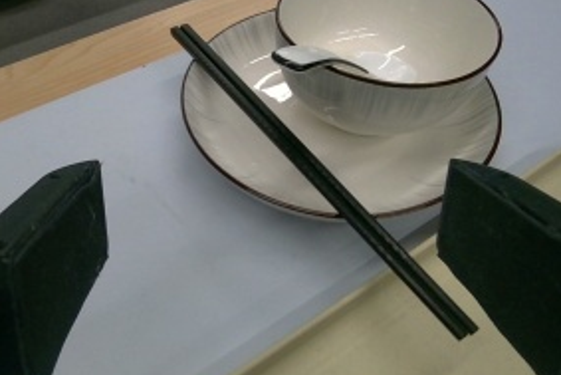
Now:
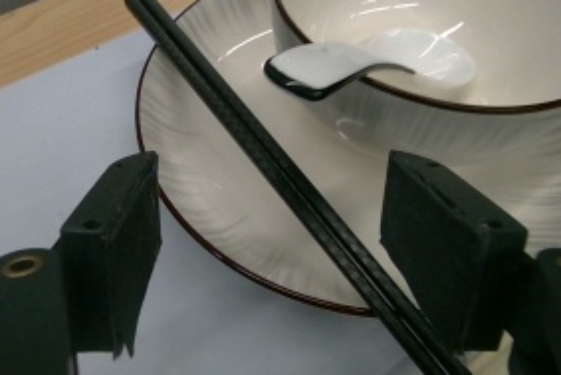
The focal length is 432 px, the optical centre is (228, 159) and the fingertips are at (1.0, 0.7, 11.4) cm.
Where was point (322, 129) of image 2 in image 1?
[314, 115]
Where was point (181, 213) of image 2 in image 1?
[217, 162]
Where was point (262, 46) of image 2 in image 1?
[267, 64]
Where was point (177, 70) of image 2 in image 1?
[209, 76]
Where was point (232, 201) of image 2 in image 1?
[250, 164]
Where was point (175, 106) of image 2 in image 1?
[206, 102]
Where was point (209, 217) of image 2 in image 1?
[235, 170]
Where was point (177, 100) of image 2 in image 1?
[207, 99]
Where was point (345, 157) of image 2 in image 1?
[331, 136]
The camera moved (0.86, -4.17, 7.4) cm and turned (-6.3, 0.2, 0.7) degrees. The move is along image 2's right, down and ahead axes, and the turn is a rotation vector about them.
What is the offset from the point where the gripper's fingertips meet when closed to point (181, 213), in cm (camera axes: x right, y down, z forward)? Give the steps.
Match in image 1: (217, 162)
Lens distortion: small
Without the rotation = (217, 162) rotated by (6.3, -0.2, -0.7) degrees = (215, 114)
Parallax in y = 114 − 213 = -99 px
Pixels from centre = 114 − 159 = -45 px
Depth = (focal length × move down − pixels from centre × move ahead) ÷ parallax = (432 × (-4.17) − (-45) × 7.4) ÷ (-99) = (-1801.44 − (-333)) ÷ (-99) = -1468.44 ÷ (-99) = 14.8 cm
Right of the camera = (x − centre x) × depth ÷ focal length = (181 − 228) × 14.8 ÷ 432 = -1.6 cm
Down from the camera = (y − centre y) × depth ÷ focal length = (213 − 159) × 14.8 ÷ 432 = 1.9 cm
Offset = (right, down, depth) − fingertips = (-1.6, 1.9, 14.8) − (1.0, 0.7, 11.4) = (-2.6, 1.2, 3.4) cm
Is that point where the fingertips would close? no
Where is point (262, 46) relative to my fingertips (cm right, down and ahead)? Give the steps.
Match in image 1: (267, 64)
Lens distortion: small
Without the rotation = (267, 64) rotated by (6.3, -0.2, -0.7) degrees = (265, 12)
Parallax in y = 12 − 46 = -34 px
Pixels from centre = 12 − 159 = -147 px
Depth = (focal length × move down − pixels from centre × move ahead) ÷ parallax = (432 × (-4.17) − (-147) × 7.4) ÷ (-34) = (-1801.44 − (-1087.8)) ÷ (-34) = -713.64 ÷ (-34) = 21.0 cm
Right of the camera = (x − centre x) × depth ÷ focal length = (262 − 228) × 21.0 ÷ 432 = 1.7 cm
Down from the camera = (y − centre y) × depth ÷ focal length = (46 − 159) × 21.0 ÷ 432 = -5.5 cm
Offset = (right, down, depth) − fingertips = (1.7, -5.5, 21.0) − (1.0, 0.7, 11.4) = (0.7, -6.2, 9.6) cm
Is that point where the fingertips would close? no
